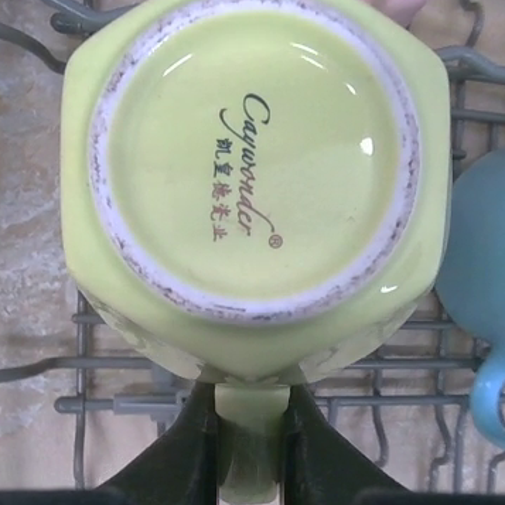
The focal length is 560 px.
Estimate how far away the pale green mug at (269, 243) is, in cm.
9.4
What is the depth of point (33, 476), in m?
0.206
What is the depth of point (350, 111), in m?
0.088
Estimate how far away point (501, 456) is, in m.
0.246
